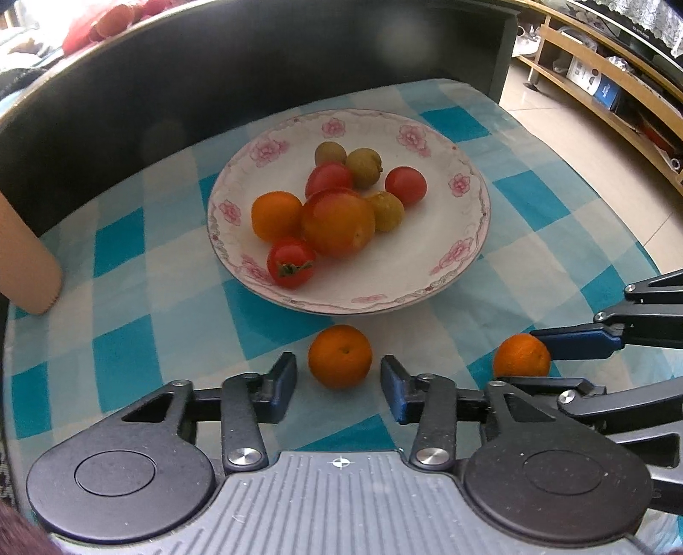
- Under 30 cm from the camera, point (162,223)?
= yes
- Judging from the image, how far is point (465,187) from point (162,223), in centimeters? Leave out the unit.
= 23.5
- Depth estimate for the blue-and-white checked cloth near (128,299), please. (Unit: centimeters) Leave out the unit.
= 19.6
- Point (124,266) vs point (79,343), which is nearer the lens?
= point (79,343)
- Could you estimate how far point (465,187) is from the camera, in centimeters? Leave out the unit.
= 20.2
- Camera distance of point (73,278), in centimeters? Leave out the unit.
= 20.5
- how far away is point (202,204) from the camera in this shot
(Unit: centimeters) Leave out the unit.
= 23.6
